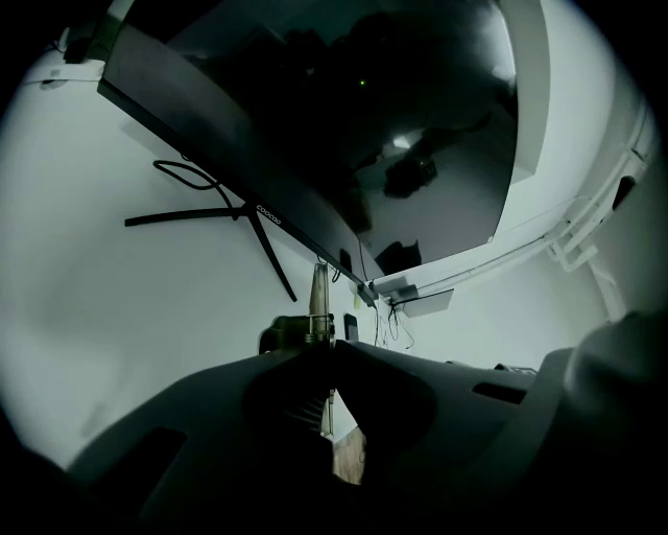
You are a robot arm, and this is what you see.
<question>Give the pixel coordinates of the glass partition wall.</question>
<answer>This photo doesn't show any glass partition wall.</answer>
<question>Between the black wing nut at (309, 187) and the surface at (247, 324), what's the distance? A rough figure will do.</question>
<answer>I can't see the black wing nut here.</answer>
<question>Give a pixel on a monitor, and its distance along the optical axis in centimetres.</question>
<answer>(346, 135), 13cm</answer>
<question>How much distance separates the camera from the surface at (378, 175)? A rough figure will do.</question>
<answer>around 17cm</answer>
